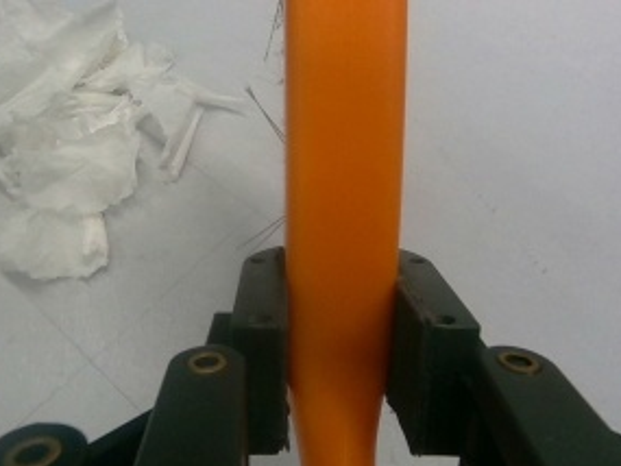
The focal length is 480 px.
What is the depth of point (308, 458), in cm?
9.8
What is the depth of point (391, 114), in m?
0.084
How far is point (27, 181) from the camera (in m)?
0.219
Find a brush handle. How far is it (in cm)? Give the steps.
Pixel: (345, 164)
Opposite edges: (286, 261), (397, 261)
Apparent size = 397 - 286 = 111 px
Physical size: about 2.1 cm
Depth = focal length * physical size / apparent size = 480 * 2.1 / 111 = 9.1 cm
